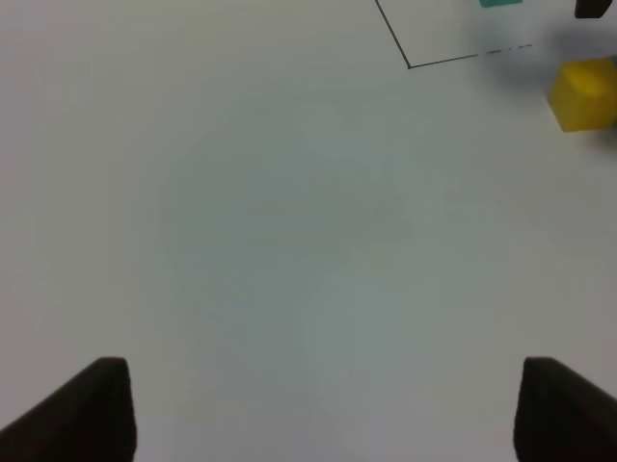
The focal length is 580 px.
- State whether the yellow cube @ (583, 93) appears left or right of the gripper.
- Right.
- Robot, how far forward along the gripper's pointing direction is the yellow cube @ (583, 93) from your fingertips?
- 370 millimeters.
